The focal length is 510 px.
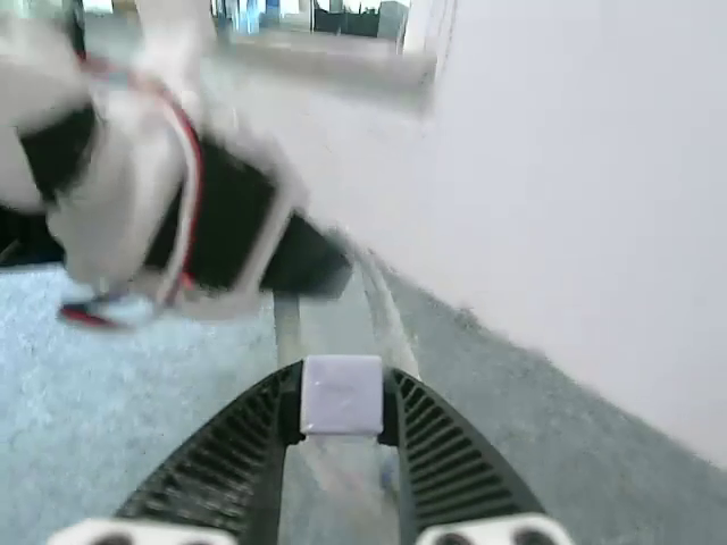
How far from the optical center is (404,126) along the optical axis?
67.0 cm

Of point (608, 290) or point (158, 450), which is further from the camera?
point (608, 290)

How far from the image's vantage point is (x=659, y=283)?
43.8 cm

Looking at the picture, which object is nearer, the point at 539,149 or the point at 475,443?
the point at 475,443

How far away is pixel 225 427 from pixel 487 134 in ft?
1.732

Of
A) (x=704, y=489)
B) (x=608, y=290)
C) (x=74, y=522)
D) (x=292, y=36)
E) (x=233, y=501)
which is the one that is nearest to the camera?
(x=233, y=501)

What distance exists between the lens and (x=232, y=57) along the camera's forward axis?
3.397 ft

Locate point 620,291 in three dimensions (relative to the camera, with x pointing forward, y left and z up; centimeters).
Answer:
(46.3, -22.2, -1.6)

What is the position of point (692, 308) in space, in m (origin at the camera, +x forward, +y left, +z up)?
(0.416, -0.257, -0.028)

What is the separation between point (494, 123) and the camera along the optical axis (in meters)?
0.560

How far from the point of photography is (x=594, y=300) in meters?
0.482

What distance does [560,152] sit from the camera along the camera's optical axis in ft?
1.651

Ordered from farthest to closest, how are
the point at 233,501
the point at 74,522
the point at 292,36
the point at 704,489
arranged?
the point at 292,36
the point at 704,489
the point at 74,522
the point at 233,501

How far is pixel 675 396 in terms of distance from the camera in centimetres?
42.6

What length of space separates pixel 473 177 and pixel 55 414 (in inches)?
18.02

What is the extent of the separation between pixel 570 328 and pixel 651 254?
10.3cm

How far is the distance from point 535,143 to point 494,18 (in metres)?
0.146

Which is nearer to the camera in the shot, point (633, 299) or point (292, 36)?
point (633, 299)

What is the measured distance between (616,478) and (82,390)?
0.390m

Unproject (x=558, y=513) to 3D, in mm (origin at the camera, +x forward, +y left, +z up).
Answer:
(335, -120, -157)

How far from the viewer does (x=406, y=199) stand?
67.9 cm

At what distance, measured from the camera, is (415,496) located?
0.282ft

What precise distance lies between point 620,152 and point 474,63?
0.667 feet
